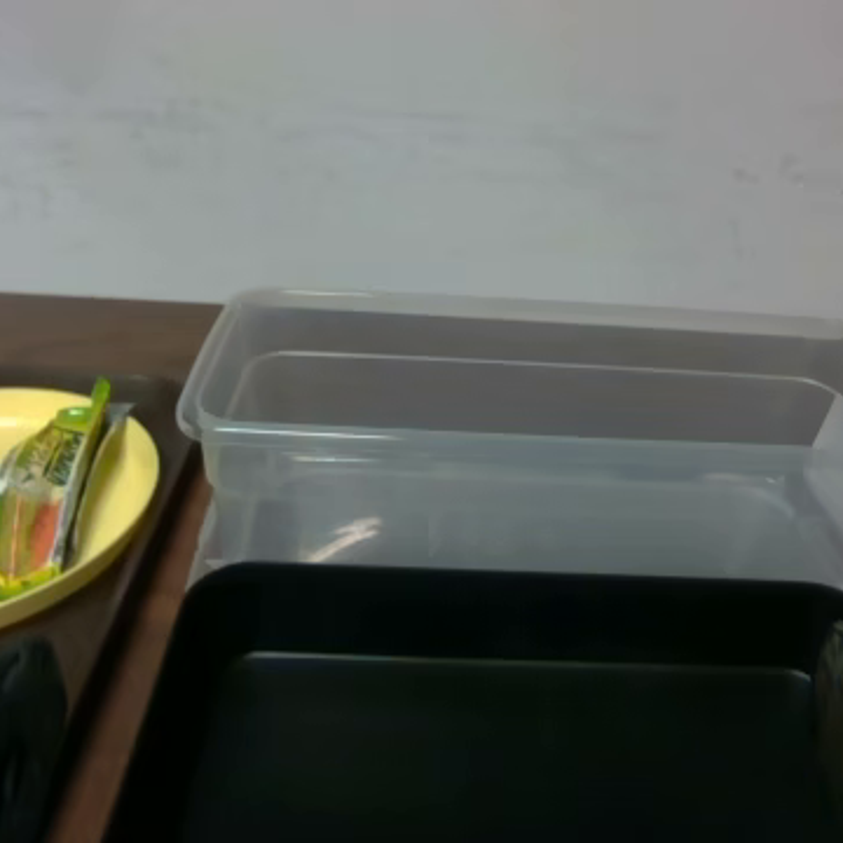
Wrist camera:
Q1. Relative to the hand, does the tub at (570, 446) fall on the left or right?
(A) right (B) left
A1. (A) right

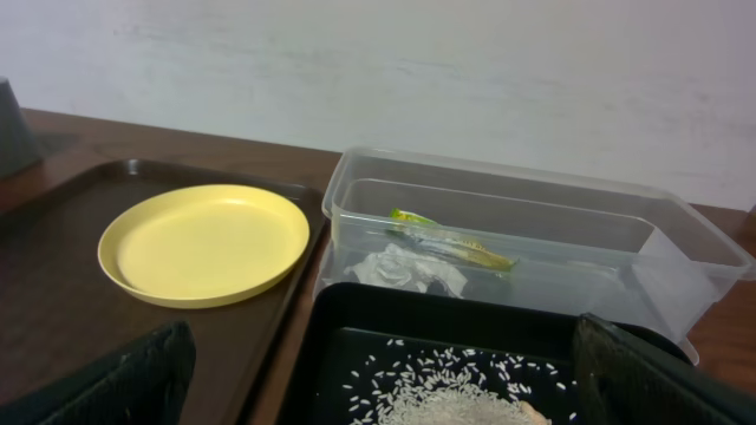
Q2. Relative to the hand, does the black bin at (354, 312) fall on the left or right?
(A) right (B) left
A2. (B) left

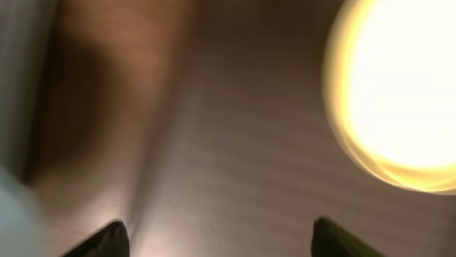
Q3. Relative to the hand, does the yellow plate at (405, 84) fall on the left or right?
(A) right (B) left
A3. (A) right

